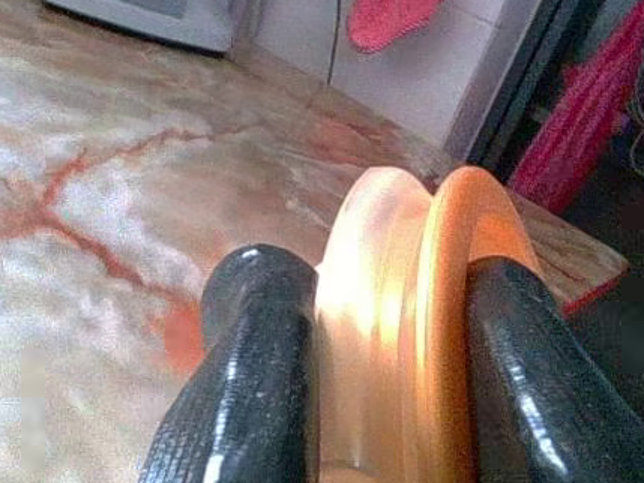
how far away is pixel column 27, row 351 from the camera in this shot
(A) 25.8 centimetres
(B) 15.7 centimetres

A

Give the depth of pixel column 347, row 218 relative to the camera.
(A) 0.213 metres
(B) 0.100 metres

B

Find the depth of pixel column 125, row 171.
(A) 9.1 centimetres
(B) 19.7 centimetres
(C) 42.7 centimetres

C

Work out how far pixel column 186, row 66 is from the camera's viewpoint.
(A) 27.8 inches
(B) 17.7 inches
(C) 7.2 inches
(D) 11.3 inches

A

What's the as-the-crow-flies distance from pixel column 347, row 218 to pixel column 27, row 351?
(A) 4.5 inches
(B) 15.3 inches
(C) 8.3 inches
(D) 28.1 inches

C

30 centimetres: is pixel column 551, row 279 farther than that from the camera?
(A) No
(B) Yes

B

